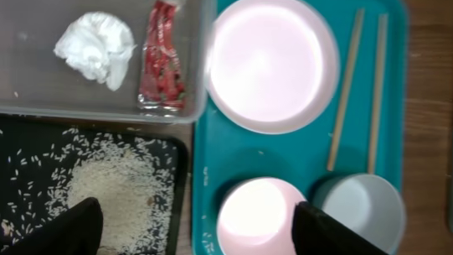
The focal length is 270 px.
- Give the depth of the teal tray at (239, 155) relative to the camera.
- Approx. 370 millimetres
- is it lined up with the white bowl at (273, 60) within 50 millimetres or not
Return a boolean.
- False
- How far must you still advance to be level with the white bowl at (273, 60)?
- Approx. 296 millimetres
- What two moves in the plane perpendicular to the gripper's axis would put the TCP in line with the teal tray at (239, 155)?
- Right 57 millimetres, down 139 millimetres
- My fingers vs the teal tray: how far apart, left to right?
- Right 57 millimetres
